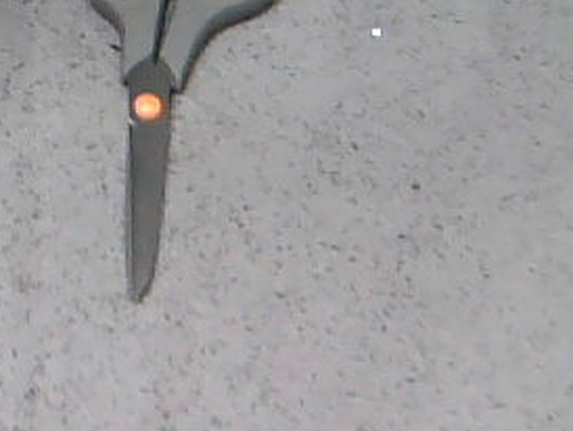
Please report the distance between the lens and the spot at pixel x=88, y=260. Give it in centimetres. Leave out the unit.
33.7
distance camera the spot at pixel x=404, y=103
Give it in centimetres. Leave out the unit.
40.9
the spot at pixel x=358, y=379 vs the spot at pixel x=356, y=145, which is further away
spot at pixel x=356, y=145
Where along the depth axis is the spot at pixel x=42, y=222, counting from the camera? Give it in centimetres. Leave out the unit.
34.3
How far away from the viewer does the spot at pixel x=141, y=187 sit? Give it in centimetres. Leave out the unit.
35.7
